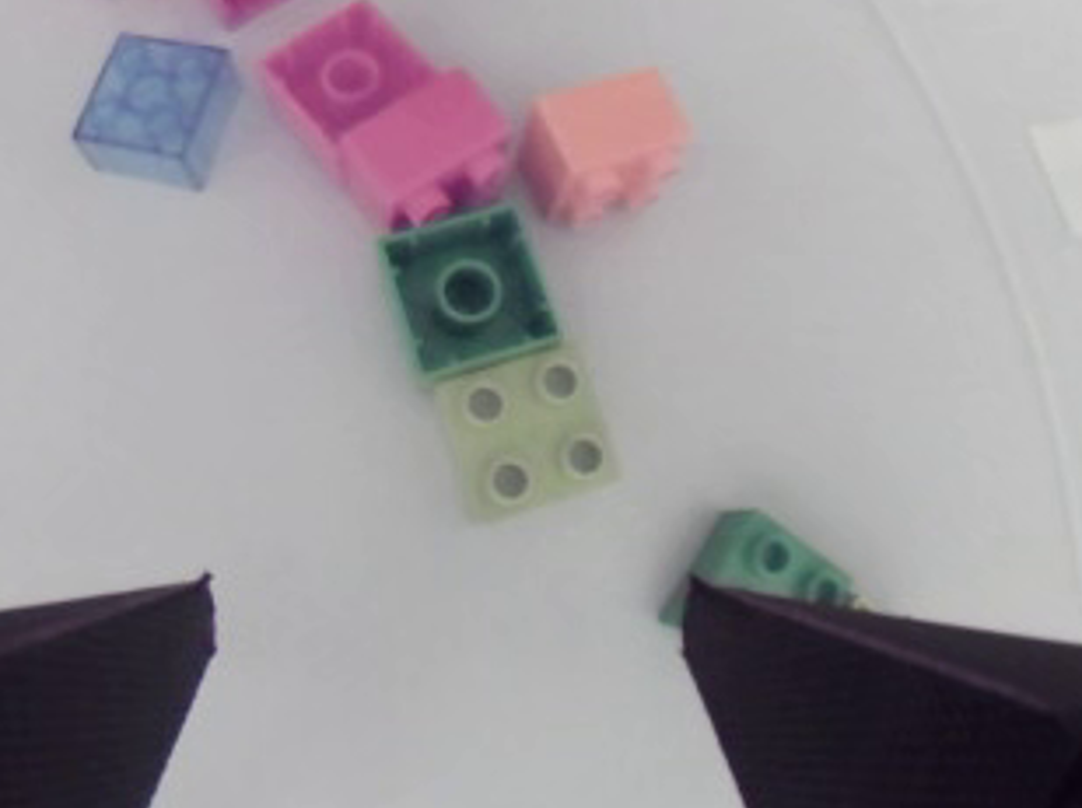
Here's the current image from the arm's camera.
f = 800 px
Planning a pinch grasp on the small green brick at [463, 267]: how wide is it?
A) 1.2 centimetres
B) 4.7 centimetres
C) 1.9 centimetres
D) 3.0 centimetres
D
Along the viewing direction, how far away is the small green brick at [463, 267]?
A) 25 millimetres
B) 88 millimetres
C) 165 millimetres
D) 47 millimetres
C
